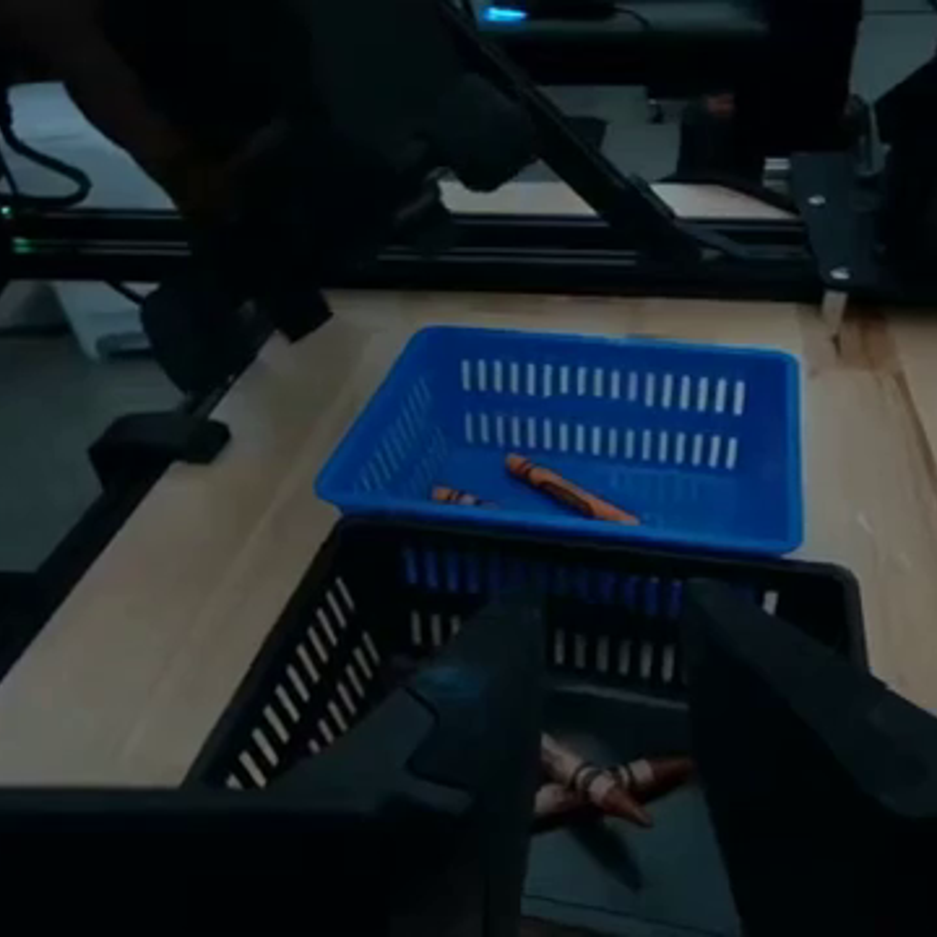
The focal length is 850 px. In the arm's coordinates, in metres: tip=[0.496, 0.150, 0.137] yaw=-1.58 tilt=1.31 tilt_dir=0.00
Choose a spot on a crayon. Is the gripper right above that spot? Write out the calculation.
Crayon: pixel (524, 467)
Going straight down, the gripper lands: below the image
Gap right in the image ≈ -0.016 m
Gap up in the image ≈ 0.208 m
Image right, in the arm's axes = (cos(yaw), sin(yaw)) = (cos(-1.58), sin(-1.58)) = (-0.009, -1.000)
Image up, in the arm's axes = (-sin(yaw), cos(yaw)) = (1.000, -0.009)
Move = gap right × image right + gap up × image up = -0.016 × (-0.009, -1.000) + 0.208 × (1.000, -0.009) = (0.208, 0.014) m
Goal = tip + move = (0.496, 0.150) + (0.208, 0.014) = (0.704, 0.164) m
Distance to move = √(0.208² + 0.014²) = 0.208 m
Lined up (within 0.02 m)? 0.208 ≥ 0.02, so no
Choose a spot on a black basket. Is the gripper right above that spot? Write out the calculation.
Black basket: pixel (402, 581)
Going straight down, the gripper lands: below the image
Gap right in the image ≈ -0.054 m
Gap up in the image ≈ 0.121 m
Image right, in the arm's axes = (cos(yaw), sin(yaw)) = (cos(-1.58), sin(-1.58)) = (-0.009, -1.000)
Image up, in the arm's axes = (-sin(yaw), cos(yaw)) = (1.000, -0.009)
Move = gap right × image right + gap up × image up = -0.054 × (-0.009, -1.000) + 0.121 × (1.000, -0.009) = (0.121, 0.053) m
Goal = tip + move = (0.496, 0.150) + (0.121, 0.053) = (0.617, 0.203) m
Distance to move = √(0.121² + 0.053²) = 0.132 m
Lined up (within 0.02 m)? 0.132 ≥ 0.02, so no
